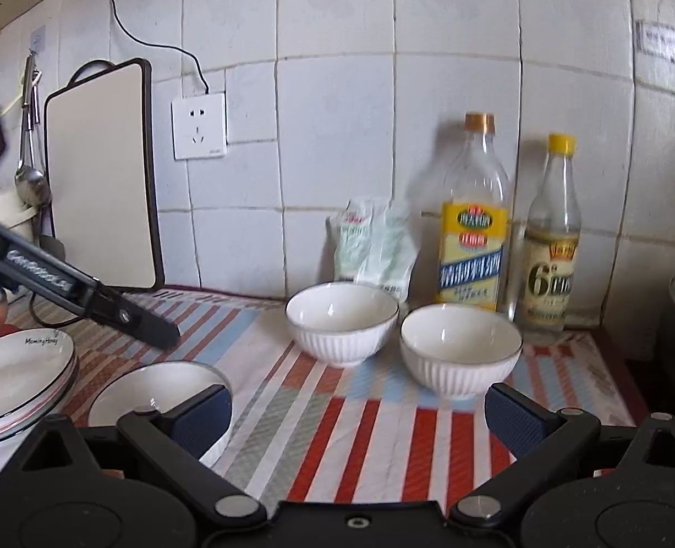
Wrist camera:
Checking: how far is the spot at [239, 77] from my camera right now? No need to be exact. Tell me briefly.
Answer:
It's about 0.49 meters away.
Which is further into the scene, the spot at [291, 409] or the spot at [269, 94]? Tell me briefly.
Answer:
The spot at [269, 94] is further.
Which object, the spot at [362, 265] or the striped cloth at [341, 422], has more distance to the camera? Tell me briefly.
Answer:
The spot at [362, 265] sits farther back.
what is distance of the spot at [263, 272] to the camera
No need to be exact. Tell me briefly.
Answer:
Approximately 0.59 meters.
